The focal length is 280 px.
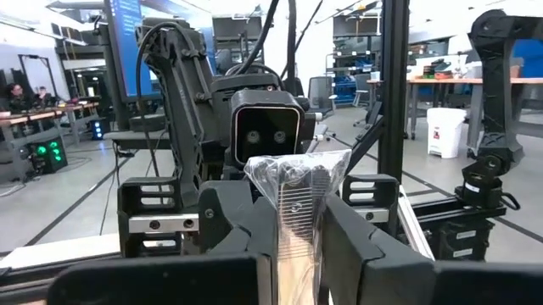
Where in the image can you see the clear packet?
(297, 234)

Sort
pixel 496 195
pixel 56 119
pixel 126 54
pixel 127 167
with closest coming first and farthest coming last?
pixel 496 195 < pixel 126 54 < pixel 127 167 < pixel 56 119

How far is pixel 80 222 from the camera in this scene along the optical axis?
7.918ft

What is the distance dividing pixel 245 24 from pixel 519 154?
16.979ft

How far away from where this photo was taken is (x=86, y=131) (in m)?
5.22

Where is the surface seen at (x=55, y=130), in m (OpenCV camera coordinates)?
(-3.375, -0.391, 4.206)

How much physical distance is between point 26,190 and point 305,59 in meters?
4.63

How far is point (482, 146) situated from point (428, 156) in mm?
3475

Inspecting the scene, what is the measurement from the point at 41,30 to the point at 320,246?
632.7 cm

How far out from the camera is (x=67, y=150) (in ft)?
16.29

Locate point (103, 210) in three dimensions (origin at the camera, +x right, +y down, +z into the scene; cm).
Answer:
(-162.4, 52.9, 260.8)

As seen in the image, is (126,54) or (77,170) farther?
(77,170)

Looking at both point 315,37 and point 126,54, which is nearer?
point 126,54

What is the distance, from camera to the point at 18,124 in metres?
3.68

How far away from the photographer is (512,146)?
0.51 meters

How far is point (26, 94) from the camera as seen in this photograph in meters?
4.19

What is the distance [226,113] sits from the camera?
244mm

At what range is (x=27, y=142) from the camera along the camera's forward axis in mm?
3641
